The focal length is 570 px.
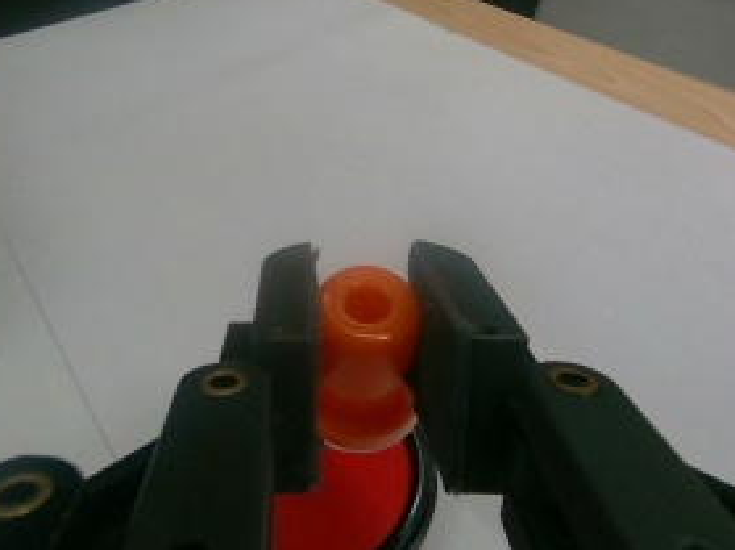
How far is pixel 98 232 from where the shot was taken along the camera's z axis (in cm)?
23.7

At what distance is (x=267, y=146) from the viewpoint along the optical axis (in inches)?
11.20

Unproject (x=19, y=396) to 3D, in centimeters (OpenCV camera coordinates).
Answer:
(-11.6, 4.0, 18.0)

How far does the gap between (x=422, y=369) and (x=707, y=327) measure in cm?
16.3

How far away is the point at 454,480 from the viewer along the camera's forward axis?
0.080 m

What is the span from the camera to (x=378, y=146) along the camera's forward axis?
0.939 feet

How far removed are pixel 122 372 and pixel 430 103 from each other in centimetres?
21.5

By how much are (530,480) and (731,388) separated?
156mm

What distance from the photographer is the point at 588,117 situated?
309 mm

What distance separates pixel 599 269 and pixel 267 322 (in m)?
0.184

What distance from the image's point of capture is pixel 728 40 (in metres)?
1.352

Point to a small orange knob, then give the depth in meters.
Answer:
[364, 327], 0.091 meters

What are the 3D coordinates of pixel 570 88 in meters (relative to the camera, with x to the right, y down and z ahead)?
(0.113, -0.106, 0.332)

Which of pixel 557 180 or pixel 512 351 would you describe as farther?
pixel 557 180

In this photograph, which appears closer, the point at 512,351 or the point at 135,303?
the point at 512,351

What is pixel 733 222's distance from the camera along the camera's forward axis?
0.825 ft

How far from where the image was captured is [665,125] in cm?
30.5

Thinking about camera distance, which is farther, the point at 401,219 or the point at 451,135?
the point at 451,135
